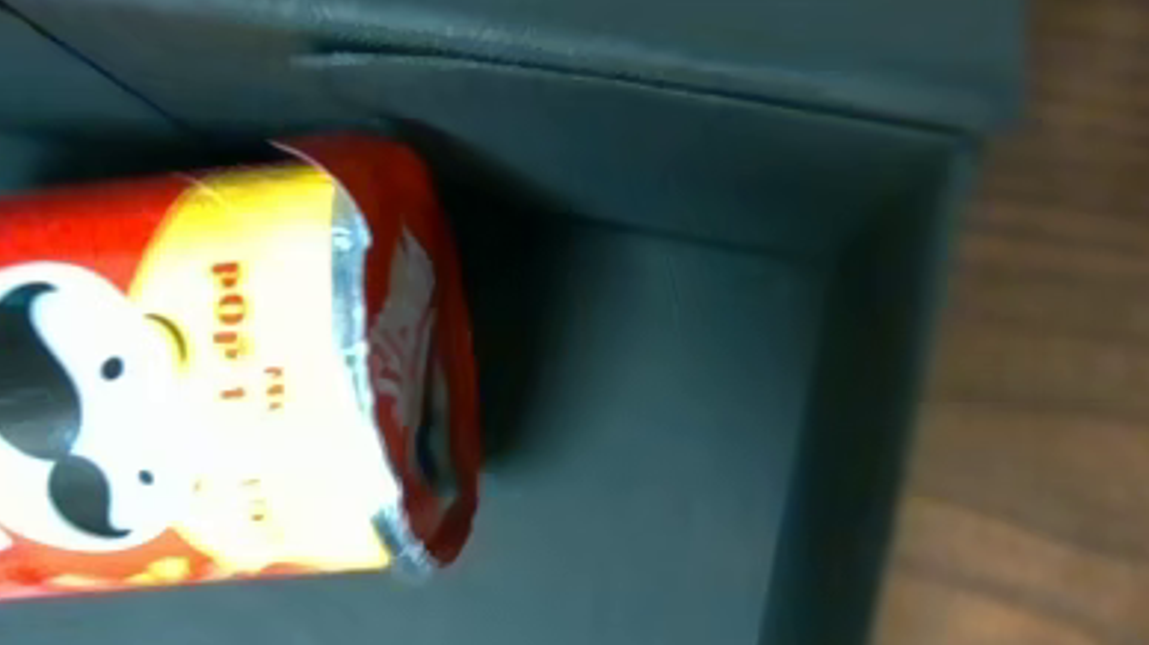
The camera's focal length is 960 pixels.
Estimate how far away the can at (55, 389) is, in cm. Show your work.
True span ≈ 5.6 cm
Opposite edges: (42, 193), (70, 589)
Apparent span = √((70 - 42)² + (589 - 193)²) = 397 px
Depth = focal length × true span / apparent span = 960 × 5.6 / 397 = 13.5 cm
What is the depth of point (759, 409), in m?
0.183
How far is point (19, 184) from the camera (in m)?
0.196
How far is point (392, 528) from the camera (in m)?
0.130
